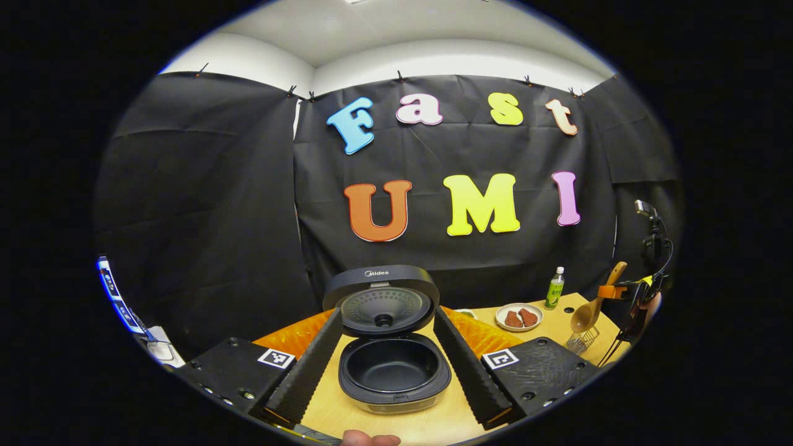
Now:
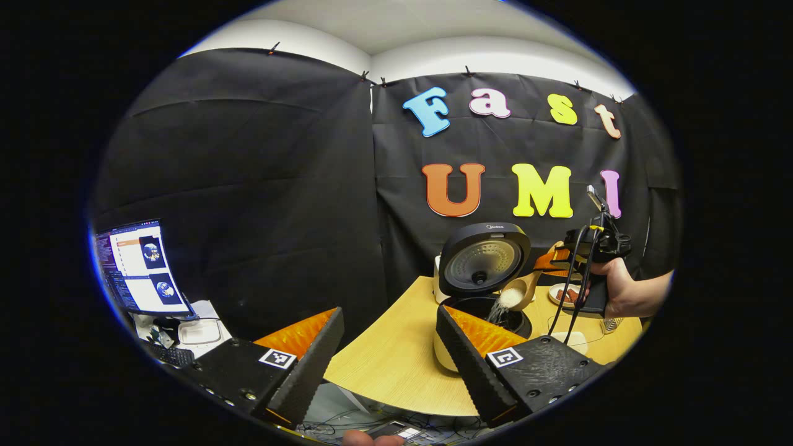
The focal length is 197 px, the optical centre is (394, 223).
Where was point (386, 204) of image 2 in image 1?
[309, 231]
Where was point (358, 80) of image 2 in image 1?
[283, 96]
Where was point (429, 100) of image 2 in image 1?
[353, 113]
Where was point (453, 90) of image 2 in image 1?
[380, 99]
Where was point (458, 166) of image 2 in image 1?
[382, 185]
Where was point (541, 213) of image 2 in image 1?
[481, 229]
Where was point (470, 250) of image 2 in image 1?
[356, 297]
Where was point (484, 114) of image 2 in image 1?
[412, 122]
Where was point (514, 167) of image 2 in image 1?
[446, 180]
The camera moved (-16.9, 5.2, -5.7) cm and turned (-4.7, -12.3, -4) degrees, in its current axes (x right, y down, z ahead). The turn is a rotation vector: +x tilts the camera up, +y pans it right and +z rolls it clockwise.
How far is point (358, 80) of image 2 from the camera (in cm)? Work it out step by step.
Match in image 1: (283, 96)
Lens distortion: too large to triangulate
Depth by eye ≈ 82.6 cm
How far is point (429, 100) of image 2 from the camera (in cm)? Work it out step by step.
Match in image 1: (353, 113)
Lens distortion: too large to triangulate
Depth by eye ≈ 88.4 cm
